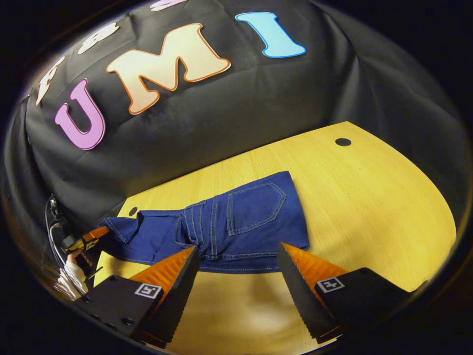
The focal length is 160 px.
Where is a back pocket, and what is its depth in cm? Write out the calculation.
Position in the image: (253, 203)
Edge pixels: (226, 215), (285, 199)
Apparent span = √((285 − 226)² + (215 − 199)²) = 61 px
True span ≈ 12.5 cm
Depth = focal length × true span / apparent span = 160 × 12.5 / 61 = 32.8 cm
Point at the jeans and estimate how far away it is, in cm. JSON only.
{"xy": [236, 225], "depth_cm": 30.0}
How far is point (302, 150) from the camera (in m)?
0.49
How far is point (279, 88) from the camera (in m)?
0.44
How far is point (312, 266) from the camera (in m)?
0.10
